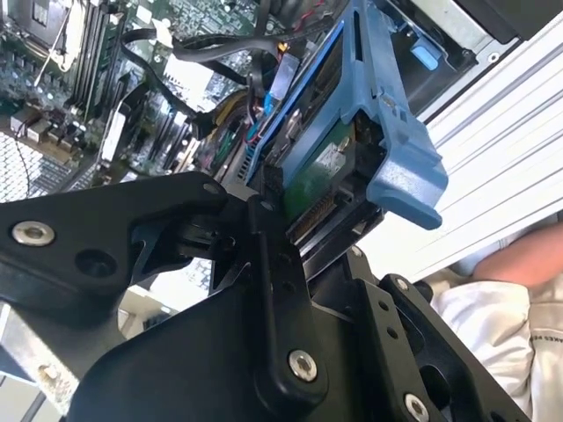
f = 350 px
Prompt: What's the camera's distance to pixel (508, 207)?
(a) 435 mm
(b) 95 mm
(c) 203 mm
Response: a

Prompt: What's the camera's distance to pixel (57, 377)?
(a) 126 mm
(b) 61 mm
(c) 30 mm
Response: b

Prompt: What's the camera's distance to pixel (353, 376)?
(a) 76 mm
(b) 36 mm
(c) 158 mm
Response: a

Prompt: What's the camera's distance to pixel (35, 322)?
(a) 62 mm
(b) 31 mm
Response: a

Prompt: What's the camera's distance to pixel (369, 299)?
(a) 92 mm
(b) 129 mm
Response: a

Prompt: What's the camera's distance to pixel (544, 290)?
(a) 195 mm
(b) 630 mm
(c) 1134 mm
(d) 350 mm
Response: b

